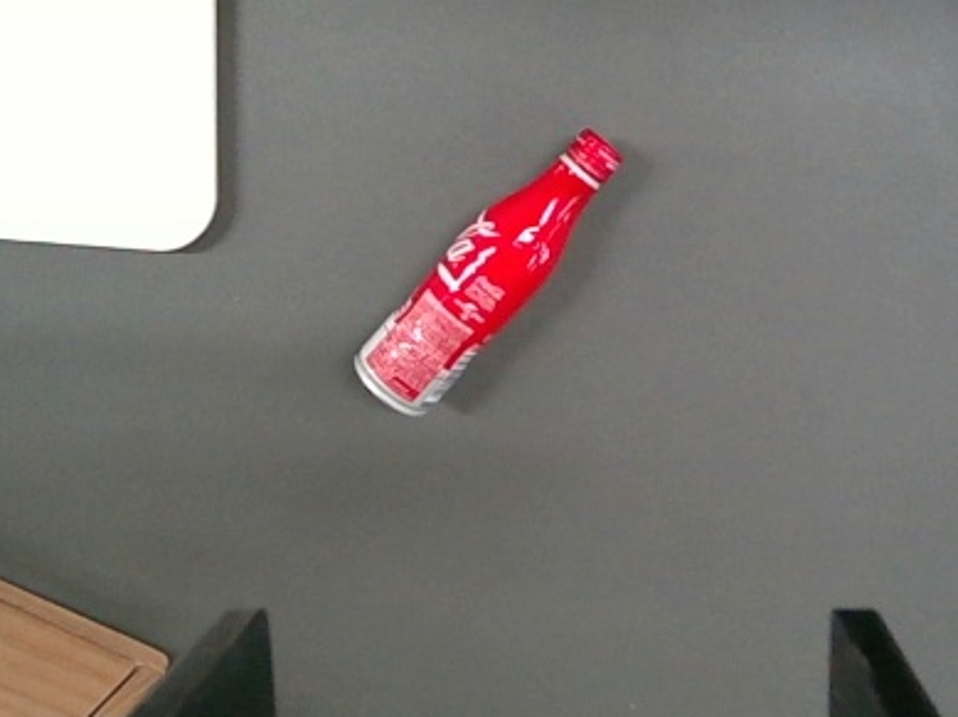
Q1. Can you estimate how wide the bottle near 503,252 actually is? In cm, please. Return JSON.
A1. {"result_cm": 5}

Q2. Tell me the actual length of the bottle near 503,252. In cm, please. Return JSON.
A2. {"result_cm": 19}

